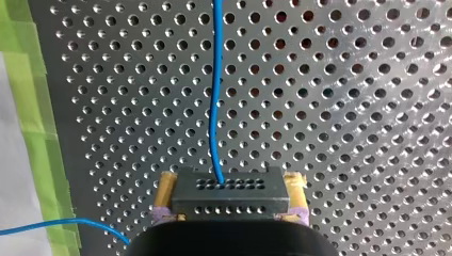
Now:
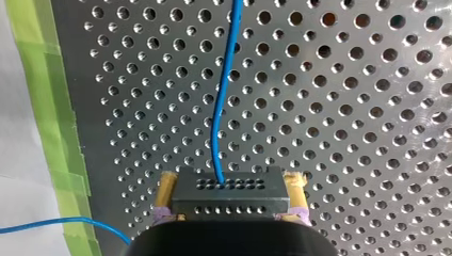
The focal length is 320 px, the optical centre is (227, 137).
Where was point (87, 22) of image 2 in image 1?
[79, 117]
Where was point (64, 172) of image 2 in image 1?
[59, 229]
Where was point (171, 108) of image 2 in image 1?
[145, 176]
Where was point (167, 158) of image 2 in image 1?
[145, 214]
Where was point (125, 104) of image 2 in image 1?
[109, 174]
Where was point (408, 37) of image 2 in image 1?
[311, 124]
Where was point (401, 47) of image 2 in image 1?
[306, 131]
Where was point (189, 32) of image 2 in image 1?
[156, 122]
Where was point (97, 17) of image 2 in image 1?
[86, 113]
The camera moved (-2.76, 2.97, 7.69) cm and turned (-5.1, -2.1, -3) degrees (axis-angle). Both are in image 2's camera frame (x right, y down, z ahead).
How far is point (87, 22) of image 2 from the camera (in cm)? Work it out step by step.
Same point in image 1: (79, 117)
Lens distortion: small
With the camera's turn undone = (79, 117) rotated by (5.1, 2.1, 3) degrees = (94, 81)
Shift in y = 81 - 22 = 59 px
Pixels from centre = 81 - 137 = -56 px
Depth = (focal length * move down - pixels from centre * move ahead) / shift = (320 * 2.97 - (-56) * 7.69) / 59 = (950.4 - (-430.64)) / 59 = 1381.04 / 59 = 23.4 cm
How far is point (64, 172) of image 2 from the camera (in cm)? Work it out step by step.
Same point in image 1: (59, 229)
Lens distortion: small
With the camera's turn undone = (59, 229) rotated by (5.1, 2.1, 3) degrees = (73, 189)
Shift in y = 189 - 172 = 17 px
Pixels from centre = 189 - 137 = 52 px
Depth = (focal length * move down - pixels from centre * move ahead) / shift = (320 * 2.97 - 52 * 7.69) / 17 = (950.4 - 399.88) / 17 = 550.52 / 17 = 32.4 cm
